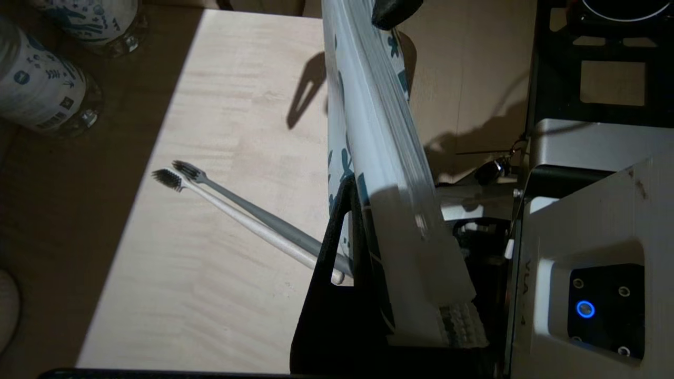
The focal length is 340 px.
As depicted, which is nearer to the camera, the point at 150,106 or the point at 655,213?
the point at 655,213

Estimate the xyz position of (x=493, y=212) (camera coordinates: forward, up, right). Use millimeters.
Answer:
(739, -40, 331)

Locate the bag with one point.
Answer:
(379, 158)

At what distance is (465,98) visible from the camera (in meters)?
1.058

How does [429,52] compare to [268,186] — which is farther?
[429,52]

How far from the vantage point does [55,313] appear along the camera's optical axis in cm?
27.7

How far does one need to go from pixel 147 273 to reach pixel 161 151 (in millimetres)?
105

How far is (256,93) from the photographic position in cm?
30.3

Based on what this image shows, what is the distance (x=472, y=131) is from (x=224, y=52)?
0.874 meters

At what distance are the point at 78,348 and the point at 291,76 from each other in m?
0.280

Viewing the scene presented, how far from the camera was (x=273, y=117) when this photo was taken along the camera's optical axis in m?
0.295

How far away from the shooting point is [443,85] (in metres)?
1.077

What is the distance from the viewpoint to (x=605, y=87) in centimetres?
35.8

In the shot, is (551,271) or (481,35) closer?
(551,271)

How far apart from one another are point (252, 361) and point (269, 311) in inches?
1.44

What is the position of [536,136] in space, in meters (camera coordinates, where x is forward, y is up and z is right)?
(0.356, 0.060, 0.204)

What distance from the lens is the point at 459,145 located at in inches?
40.29

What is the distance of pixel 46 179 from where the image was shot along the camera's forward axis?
31.0 centimetres

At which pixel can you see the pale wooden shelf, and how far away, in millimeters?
(210, 295), 263 millimeters
